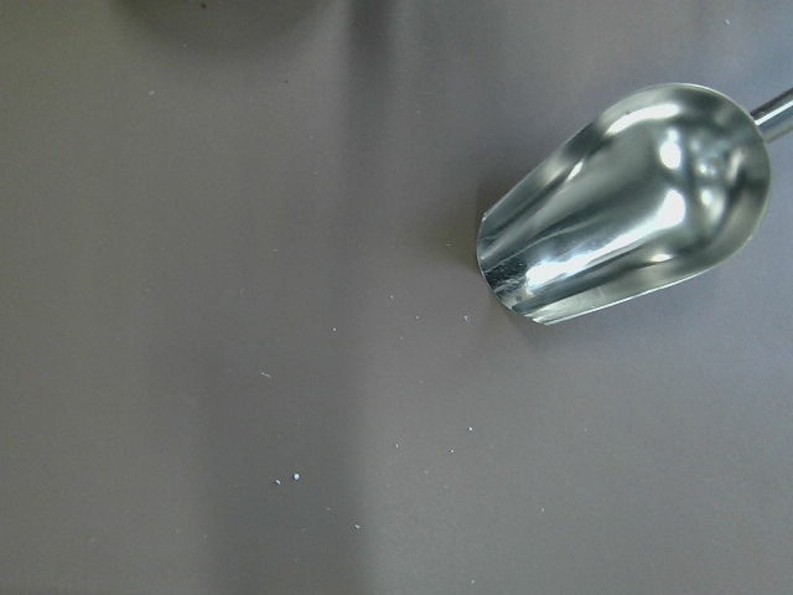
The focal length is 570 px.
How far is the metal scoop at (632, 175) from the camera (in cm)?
30.0
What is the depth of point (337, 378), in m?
0.33
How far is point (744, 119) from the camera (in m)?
0.28
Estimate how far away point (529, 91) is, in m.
0.33
